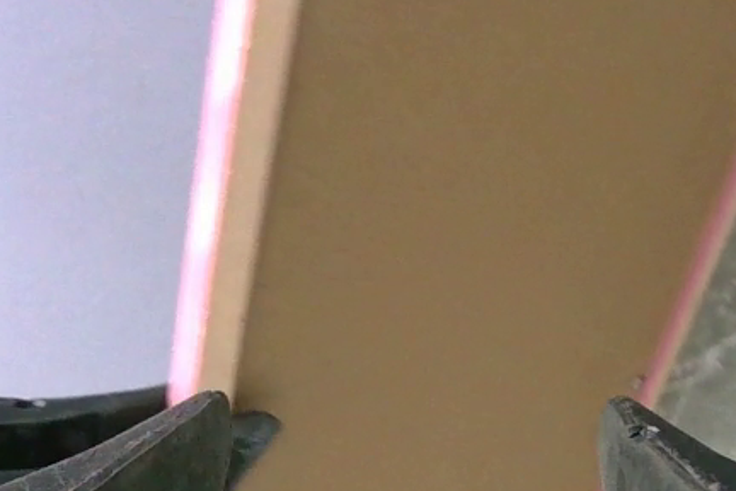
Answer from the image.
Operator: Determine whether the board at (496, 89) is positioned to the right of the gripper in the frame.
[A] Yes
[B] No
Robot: [A]
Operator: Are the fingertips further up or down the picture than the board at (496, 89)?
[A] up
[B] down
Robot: [B]
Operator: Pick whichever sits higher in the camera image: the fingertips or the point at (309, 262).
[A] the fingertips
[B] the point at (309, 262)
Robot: [B]
